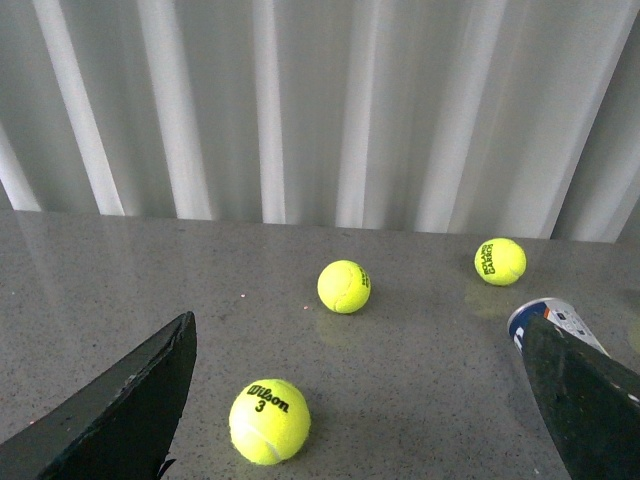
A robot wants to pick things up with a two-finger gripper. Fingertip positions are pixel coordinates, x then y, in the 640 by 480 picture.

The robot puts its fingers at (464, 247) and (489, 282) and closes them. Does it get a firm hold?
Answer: No

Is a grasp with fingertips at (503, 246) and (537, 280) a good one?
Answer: No

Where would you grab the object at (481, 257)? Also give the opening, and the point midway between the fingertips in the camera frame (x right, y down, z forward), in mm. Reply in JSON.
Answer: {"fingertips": [[473, 251], [528, 275]], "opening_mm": 83, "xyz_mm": [262, 25, 579]}

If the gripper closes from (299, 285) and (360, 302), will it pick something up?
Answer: No

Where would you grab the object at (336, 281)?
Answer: [[312, 286], [375, 293]]

